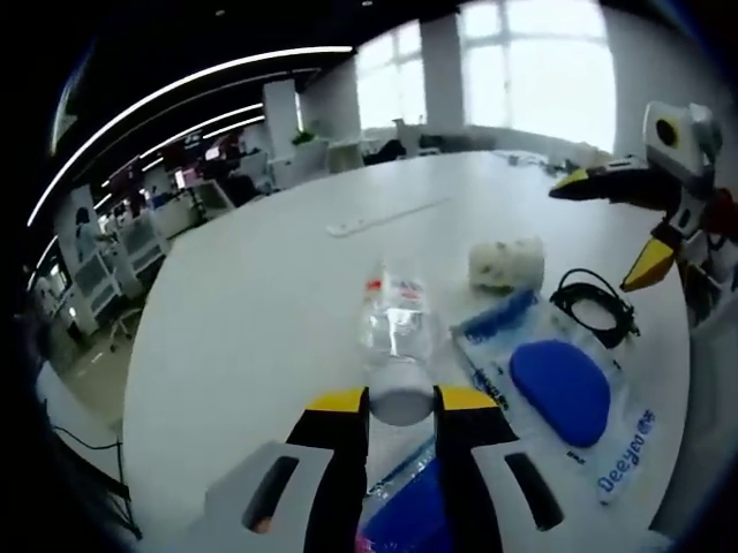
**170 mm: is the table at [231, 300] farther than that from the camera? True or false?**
true

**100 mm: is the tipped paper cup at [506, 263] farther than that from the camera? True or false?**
true

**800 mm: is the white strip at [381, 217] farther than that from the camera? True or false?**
false

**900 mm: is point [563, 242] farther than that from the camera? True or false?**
false

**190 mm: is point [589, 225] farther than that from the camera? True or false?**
true

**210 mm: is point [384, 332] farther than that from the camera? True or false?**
false

